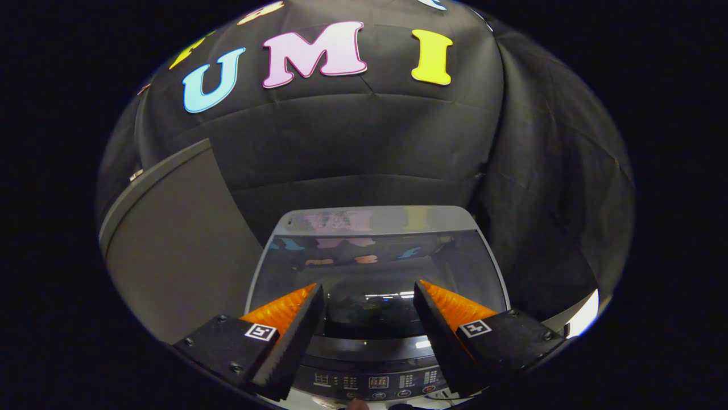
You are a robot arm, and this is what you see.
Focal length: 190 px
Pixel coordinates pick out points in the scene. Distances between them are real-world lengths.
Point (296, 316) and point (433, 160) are 700 millimeters apart.
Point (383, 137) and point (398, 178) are 194 millimeters apart.
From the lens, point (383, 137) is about 582 millimeters away.
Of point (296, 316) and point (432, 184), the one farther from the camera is point (432, 184).
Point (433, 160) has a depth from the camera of 652 millimeters.
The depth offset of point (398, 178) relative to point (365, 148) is 95 millimeters.
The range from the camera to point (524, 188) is 503 millimeters.
